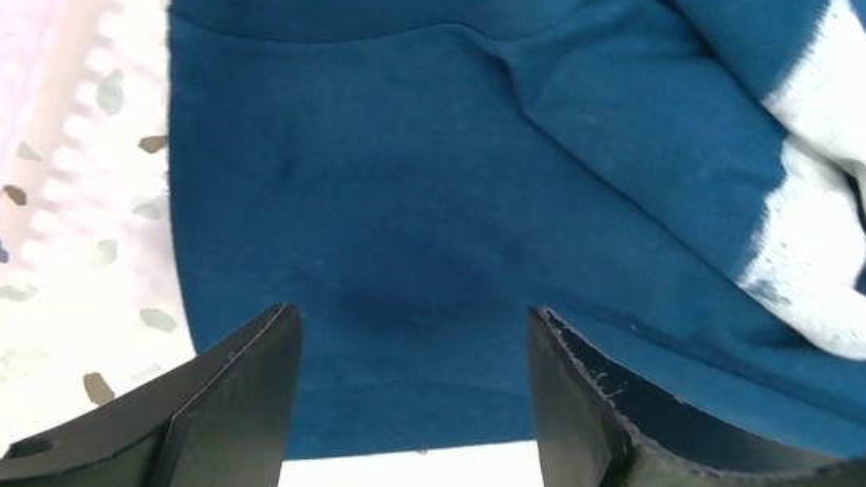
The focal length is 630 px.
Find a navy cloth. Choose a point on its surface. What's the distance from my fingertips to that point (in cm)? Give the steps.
Where the fingertips would meet: pixel (410, 321), depth ≈ 14.8 cm
Navy cloth: pixel (455, 115), depth ≈ 18.3 cm
Ahead = object depth − fingertip depth = 18.3 − 14.8 = 3.5 cm
Right of the fingertips ≈ 1.1 cm
Down from the fingertips ≈ -5.4 cm
Straight-line distance = √(ahead² + right² + down²) = √(3.5² + 1.1² + (-5.4)²) = 6.5 cm
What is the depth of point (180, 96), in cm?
18.1
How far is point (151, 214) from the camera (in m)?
0.190
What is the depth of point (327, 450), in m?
0.204
